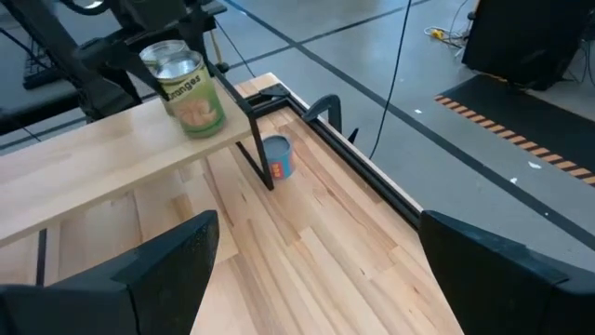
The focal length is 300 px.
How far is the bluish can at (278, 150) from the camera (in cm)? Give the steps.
Actual span ≈ 8.2 cm
Edges: (275, 135), (284, 178)
Apparent span = √((284 − 275)² + (178 − 135)²) = 44 px
Distance from the camera = focal length × actual span ÷ apparent span = 300 × 8.2 ÷ 44 = 55.9 cm
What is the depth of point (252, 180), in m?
0.585
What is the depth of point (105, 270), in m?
0.063
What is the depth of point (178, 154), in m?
0.435
